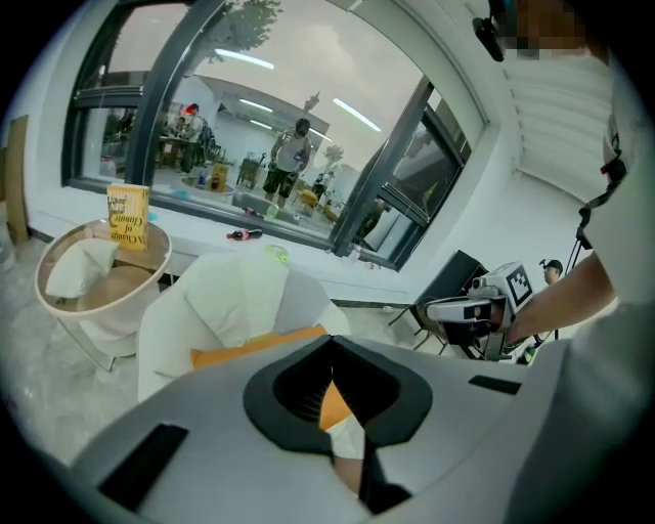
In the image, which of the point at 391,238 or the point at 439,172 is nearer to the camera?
the point at 439,172

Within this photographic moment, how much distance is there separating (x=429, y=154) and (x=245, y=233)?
5.546 ft

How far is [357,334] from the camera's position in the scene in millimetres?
1220

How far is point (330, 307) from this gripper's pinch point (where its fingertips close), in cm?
68.9

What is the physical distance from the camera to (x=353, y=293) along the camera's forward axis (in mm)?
1321

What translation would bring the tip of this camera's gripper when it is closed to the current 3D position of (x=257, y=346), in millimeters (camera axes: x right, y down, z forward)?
(-244, 236, 346)

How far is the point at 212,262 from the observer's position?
0.49 meters

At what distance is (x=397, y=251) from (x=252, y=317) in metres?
1.78

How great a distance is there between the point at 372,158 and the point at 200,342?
5.088ft

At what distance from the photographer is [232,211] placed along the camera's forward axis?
1.02m

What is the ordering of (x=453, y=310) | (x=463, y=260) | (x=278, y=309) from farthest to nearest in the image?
1. (x=463, y=260)
2. (x=278, y=309)
3. (x=453, y=310)

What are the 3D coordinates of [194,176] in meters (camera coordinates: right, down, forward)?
(-1.222, -0.778, 1.060)

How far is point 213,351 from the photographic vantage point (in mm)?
366

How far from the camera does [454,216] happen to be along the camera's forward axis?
1313mm

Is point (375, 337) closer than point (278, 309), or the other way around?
point (278, 309)

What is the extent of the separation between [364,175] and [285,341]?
1268mm

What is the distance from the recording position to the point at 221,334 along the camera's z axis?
0.49 meters

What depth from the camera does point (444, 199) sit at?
4.627 ft

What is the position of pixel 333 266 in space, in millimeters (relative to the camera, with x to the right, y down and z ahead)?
(41, 44, 1159)

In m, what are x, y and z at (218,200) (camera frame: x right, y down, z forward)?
(-0.977, -0.545, 1.167)

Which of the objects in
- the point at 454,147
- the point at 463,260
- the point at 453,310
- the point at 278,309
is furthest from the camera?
the point at 463,260

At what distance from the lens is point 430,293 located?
1.80 meters

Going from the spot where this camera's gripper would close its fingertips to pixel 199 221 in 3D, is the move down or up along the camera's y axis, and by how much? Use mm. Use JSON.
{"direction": "up", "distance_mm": 299}

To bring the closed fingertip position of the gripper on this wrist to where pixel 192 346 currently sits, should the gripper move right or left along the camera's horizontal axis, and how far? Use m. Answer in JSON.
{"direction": "left", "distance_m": 0.423}

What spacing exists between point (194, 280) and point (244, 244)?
0.45 m

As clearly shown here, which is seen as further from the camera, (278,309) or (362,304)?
(362,304)

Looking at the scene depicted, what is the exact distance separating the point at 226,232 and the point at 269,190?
75.2cm
